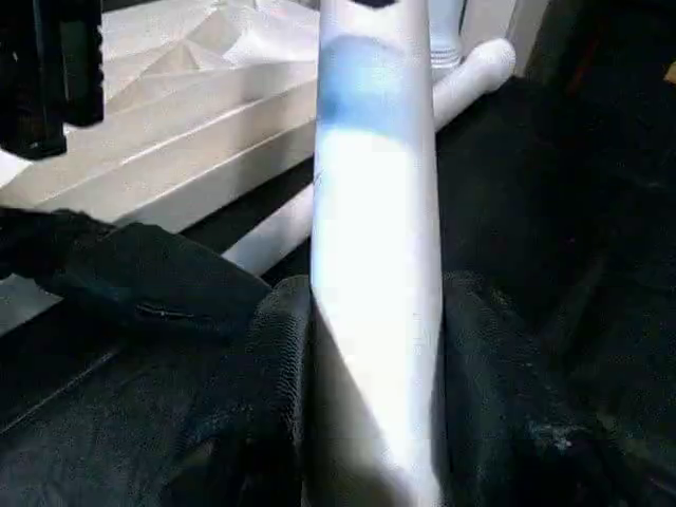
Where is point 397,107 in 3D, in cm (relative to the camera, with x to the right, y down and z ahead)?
(1.6, -4.0, 11.2)

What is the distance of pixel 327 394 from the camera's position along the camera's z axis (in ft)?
0.313

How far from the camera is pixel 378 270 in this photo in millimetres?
99

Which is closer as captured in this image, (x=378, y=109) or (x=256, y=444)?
(x=256, y=444)

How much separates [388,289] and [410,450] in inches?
1.39

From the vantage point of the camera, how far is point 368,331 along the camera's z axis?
9.6 centimetres

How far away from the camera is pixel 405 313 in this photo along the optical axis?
97mm

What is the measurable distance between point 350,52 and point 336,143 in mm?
27

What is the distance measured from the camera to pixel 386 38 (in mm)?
115

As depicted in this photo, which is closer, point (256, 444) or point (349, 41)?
point (256, 444)

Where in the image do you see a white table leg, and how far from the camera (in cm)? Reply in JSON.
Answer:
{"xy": [372, 212], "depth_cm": 10.4}

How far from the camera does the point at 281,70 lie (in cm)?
37.2

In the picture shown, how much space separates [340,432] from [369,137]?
73 millimetres

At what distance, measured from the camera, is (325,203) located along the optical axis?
0.110 metres

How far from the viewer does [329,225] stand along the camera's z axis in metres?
0.107

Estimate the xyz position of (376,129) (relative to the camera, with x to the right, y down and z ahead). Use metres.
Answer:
(0.010, -0.033, 0.109)
